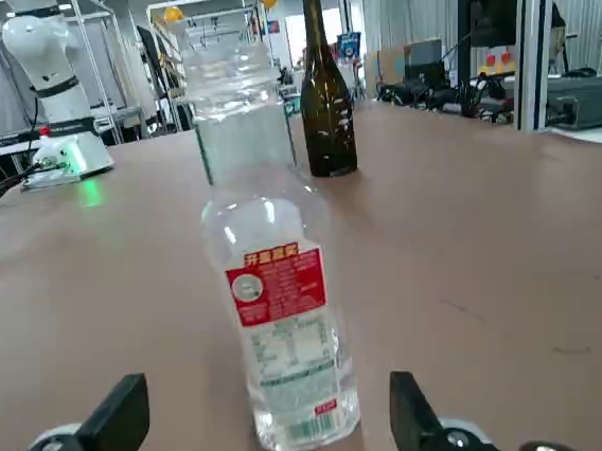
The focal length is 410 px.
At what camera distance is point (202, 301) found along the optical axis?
0.383m

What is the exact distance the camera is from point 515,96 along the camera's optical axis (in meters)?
0.763

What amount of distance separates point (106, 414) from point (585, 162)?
66.2cm

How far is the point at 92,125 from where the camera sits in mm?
1101

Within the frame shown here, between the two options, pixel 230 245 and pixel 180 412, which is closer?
pixel 230 245

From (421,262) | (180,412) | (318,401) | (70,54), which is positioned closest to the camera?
(318,401)

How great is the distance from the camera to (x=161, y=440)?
0.774ft

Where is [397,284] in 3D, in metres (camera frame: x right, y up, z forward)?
(0.084, -0.051, 0.357)

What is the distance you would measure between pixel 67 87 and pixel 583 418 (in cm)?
119.6

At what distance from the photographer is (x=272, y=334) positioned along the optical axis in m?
0.188

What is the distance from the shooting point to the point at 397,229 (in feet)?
1.528

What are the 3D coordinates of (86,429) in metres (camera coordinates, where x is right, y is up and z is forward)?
(-0.056, -0.053, 0.105)

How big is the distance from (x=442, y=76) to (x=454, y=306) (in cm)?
141.9

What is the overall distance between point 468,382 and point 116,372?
246mm

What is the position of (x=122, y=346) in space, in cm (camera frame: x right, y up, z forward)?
(-14.7, -10.0, 33.2)

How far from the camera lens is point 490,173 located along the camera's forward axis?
1.958 feet

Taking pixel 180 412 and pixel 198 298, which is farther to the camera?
pixel 198 298

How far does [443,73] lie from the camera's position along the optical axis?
1533 mm

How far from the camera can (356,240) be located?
453 millimetres

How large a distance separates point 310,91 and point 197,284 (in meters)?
0.408

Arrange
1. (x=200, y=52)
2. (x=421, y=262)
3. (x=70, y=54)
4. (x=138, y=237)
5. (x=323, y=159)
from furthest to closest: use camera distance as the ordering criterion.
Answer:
(x=70, y=54) > (x=323, y=159) > (x=138, y=237) > (x=421, y=262) > (x=200, y=52)

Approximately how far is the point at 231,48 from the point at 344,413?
18.9 cm
